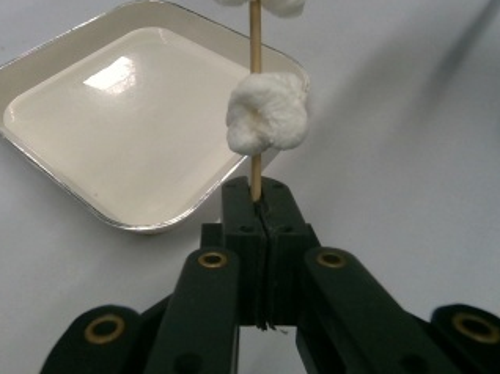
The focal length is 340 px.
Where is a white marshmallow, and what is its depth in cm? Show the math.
Location: (269, 112)
Endpoints: (227, 113), (307, 113)
Size in the image = 307 - 227 = 80 px
Physical size ~ 2.1 cm
Distance from the camera = focal length * physical size / size in the image = 340 * 2.1 / 80 = 8.9 cm
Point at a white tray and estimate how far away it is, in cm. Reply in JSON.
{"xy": [112, 131], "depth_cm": 19.4}
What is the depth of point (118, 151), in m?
0.185
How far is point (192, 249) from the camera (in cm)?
15.6
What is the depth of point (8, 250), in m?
0.153
